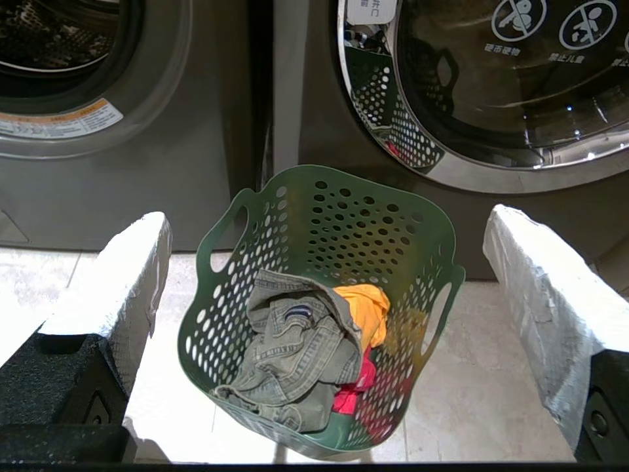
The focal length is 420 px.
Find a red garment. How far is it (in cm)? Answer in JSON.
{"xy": [346, 395], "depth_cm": 73.4}
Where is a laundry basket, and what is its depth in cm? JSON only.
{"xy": [343, 231], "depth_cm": 75.8}
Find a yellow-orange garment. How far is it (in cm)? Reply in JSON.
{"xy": [367, 299], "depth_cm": 75.9}
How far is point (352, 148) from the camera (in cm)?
63.1
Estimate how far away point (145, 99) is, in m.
0.623
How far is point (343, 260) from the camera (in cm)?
82.0
